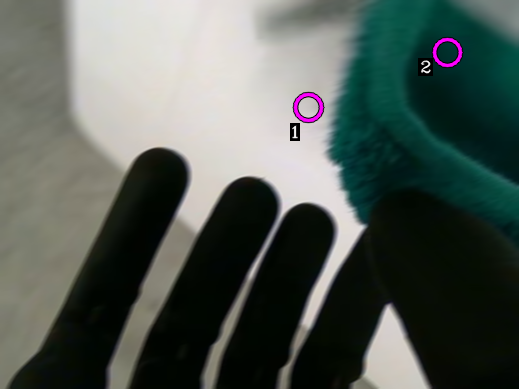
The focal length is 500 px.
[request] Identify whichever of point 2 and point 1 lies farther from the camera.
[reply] Farther: point 1
